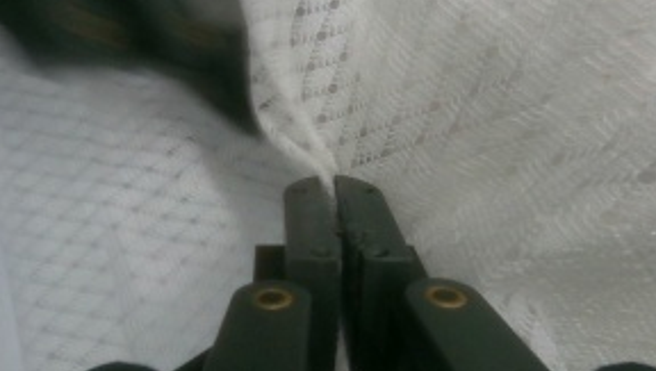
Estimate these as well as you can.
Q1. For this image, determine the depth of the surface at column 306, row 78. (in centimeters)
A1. 14.0

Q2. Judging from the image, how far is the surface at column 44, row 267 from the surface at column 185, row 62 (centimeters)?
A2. 7.6

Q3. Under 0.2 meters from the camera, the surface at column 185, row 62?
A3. Yep.

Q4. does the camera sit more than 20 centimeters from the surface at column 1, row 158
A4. Nope.

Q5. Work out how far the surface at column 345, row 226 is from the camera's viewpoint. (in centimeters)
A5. 9.1

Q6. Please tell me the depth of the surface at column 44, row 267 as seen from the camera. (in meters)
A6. 0.138

